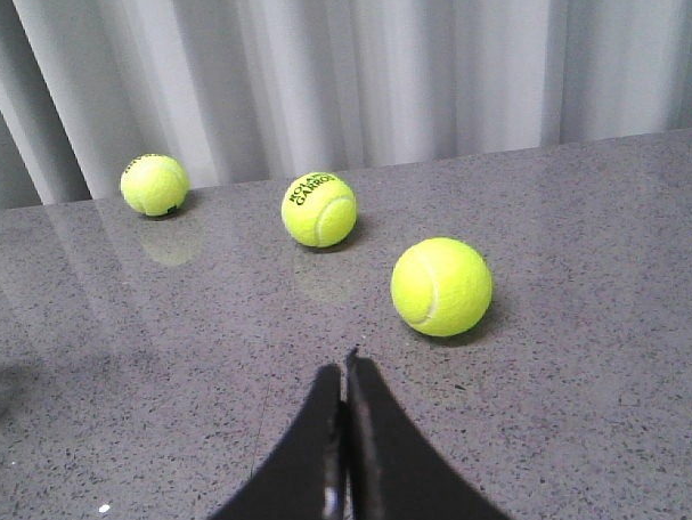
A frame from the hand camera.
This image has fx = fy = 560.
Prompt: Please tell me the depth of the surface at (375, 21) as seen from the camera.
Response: roughly 0.599 m

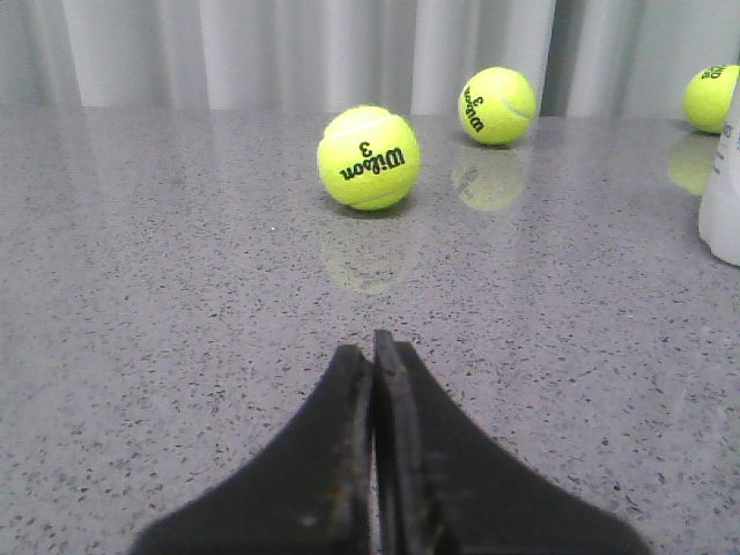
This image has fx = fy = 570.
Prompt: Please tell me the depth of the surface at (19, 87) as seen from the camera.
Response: roughly 0.663 m

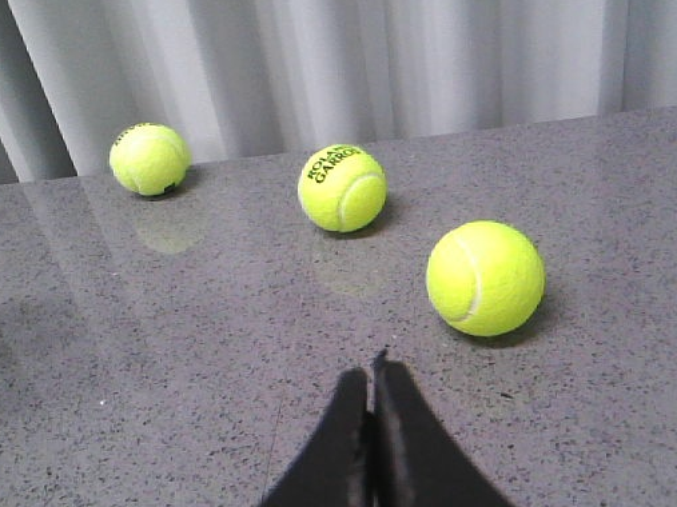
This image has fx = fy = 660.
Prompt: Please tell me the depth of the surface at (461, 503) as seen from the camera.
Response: roughly 0.073 m

